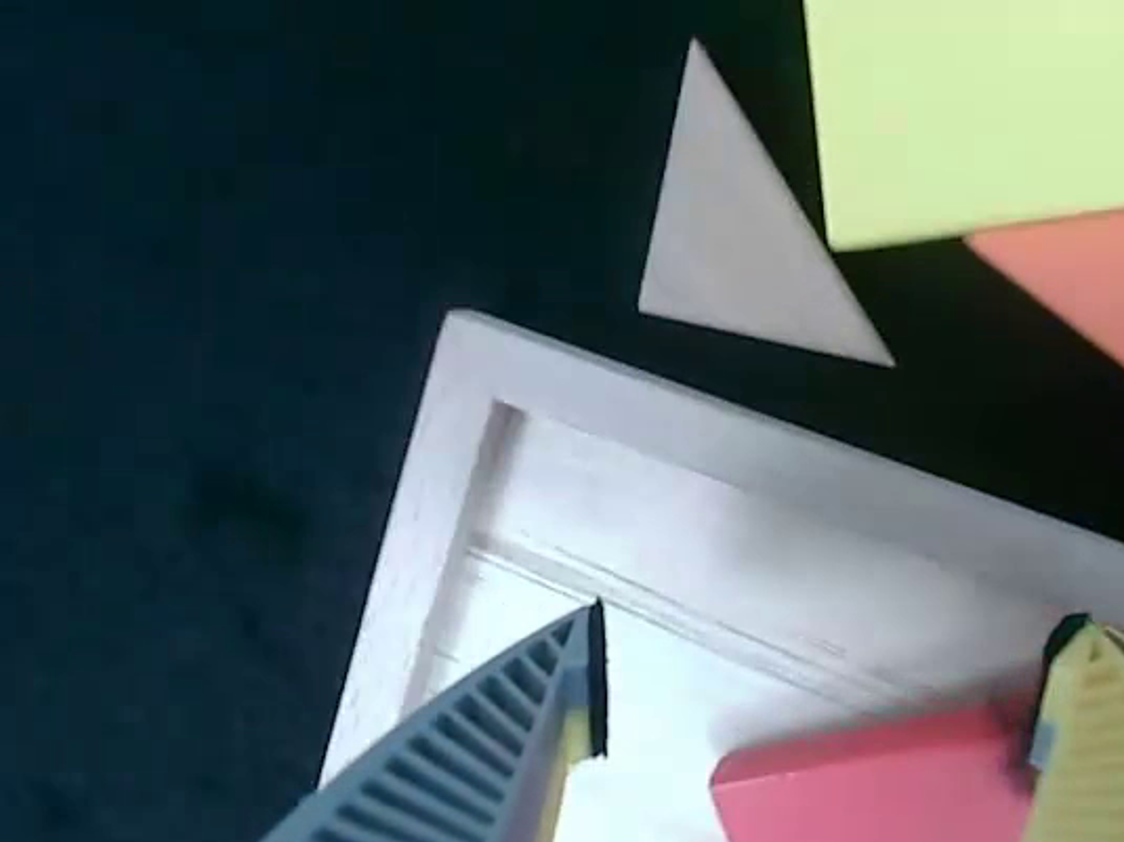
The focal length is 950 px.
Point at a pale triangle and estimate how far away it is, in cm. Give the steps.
Position in the image: (738, 232)
Edges: (639, 297), (796, 200)
Size in the image = √((796 − 639)² + (297 − 200)²) = 185 px
True size ≈ 2.4 cm
Depth = focal length × true size ÷ size in the image = 950 × 2.4 ÷ 185 = 12.3 cm
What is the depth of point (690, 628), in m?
0.136
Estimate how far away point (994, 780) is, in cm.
12.6
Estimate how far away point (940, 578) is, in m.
0.125
